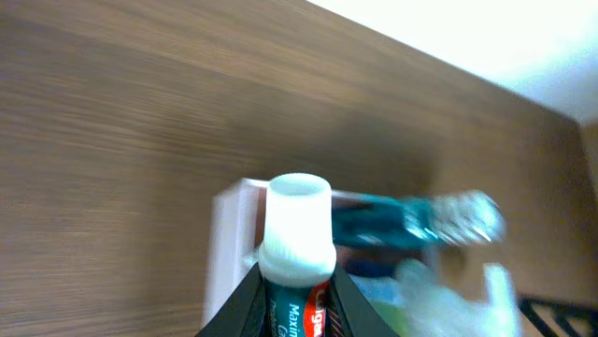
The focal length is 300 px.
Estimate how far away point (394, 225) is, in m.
0.23
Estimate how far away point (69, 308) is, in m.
0.23
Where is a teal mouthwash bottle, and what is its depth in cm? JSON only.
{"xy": [297, 252], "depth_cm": 7.9}
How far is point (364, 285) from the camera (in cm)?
28.9
